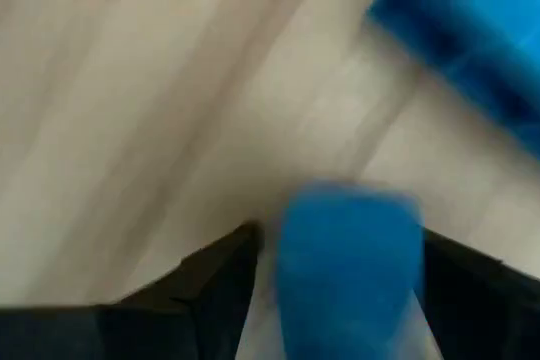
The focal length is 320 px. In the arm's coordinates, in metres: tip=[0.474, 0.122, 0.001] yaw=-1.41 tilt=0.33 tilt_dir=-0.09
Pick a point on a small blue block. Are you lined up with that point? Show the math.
Small blue block: at (347, 262)
Where the gripper would land: (330, 235)
Gap right in the image ≈ 0.001 m
Gap up in the image ≈ -0.003 m
Image right, in the arm's axes = (cos(yaw), sin(yaw)) = (cos(-1.41), sin(-1.41)) = (0.160, -0.987)
Image up, in the arm's axes = (-sin(yaw), cos(yaw)) = (0.987, 0.160)
Move = gap right × image right + gap up × image up = 0.001 × (0.160, -0.987) + (-0.003) × (0.987, 0.160) = (-0.003, -0.001) m
New position = tip + move = (0.474, 0.122) + (-0.003, -0.001) = (0.471, 0.121) m
Length of the move = √((-0.003)² + (-0.001)²) = 0.003 m
Lined up (within 0.02 m)? 0.003 < 0.02, so yes
